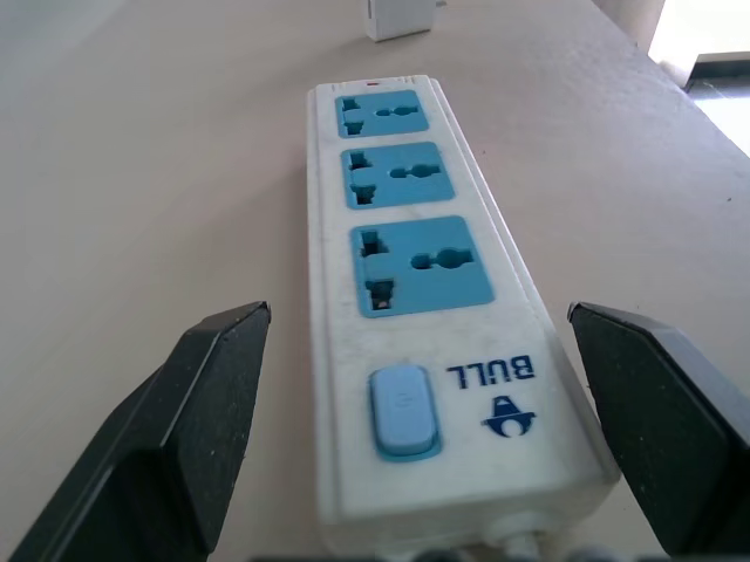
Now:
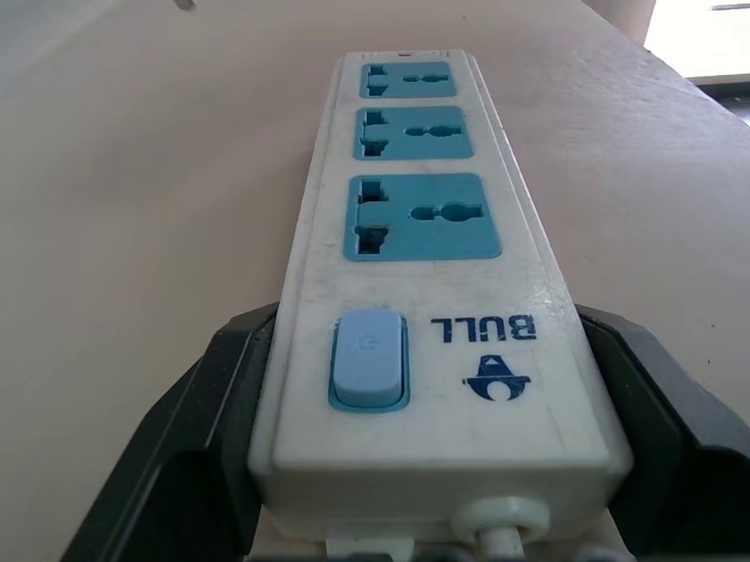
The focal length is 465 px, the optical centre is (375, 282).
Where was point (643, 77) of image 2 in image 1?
[629, 71]
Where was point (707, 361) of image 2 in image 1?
hidden
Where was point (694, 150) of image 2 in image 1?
[666, 144]
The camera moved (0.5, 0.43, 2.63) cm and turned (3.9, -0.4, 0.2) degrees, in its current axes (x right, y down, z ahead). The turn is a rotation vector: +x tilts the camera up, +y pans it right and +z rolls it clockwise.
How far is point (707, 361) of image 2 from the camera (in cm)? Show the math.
Same point in image 1: hidden, so can't triangulate
Depth by eye: about 11.1 cm
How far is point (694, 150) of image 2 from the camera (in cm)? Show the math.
Same point in image 1: (666, 144)
Lens distortion: small
Without the rotation = (666, 144) rotated by (-3.9, 0.4, -0.2) degrees = (665, 176)
Disparity in x = 665 - 694 = -29 px
Pixels from centre = 665 - 375 = 290 px
Depth = (focal length * move right - pixels from centre * move ahead) / disparity = (465 * 0.5 - 290 * 2.63) / (-29) = (232.5 - 762.7) / (-29) = -530.2 / (-29) = 18.3 cm
